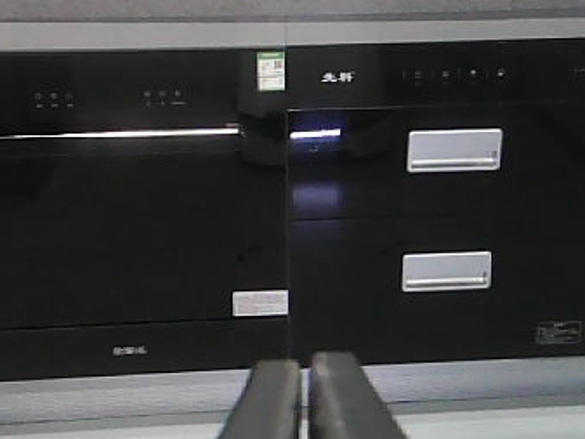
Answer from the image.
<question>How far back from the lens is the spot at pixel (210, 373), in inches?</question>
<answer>64.7 inches</answer>
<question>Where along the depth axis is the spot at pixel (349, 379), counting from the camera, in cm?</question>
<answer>11.1 centimeters</answer>
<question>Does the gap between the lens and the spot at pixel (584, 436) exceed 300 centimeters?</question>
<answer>Nope</answer>
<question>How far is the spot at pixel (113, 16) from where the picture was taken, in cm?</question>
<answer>135.9 centimeters</answer>
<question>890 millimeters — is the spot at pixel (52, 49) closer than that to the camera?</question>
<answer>Nope</answer>
